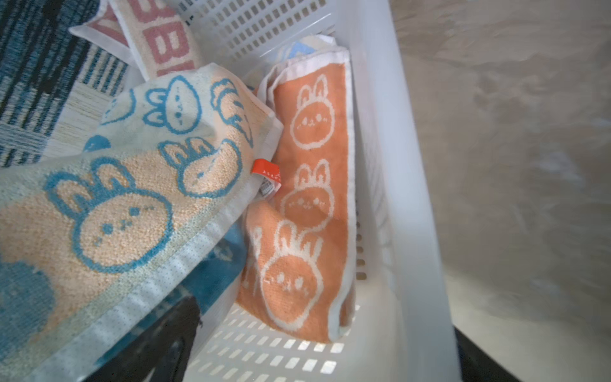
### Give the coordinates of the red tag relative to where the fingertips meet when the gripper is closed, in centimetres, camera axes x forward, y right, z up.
(8.4, -3.0, 6.6)

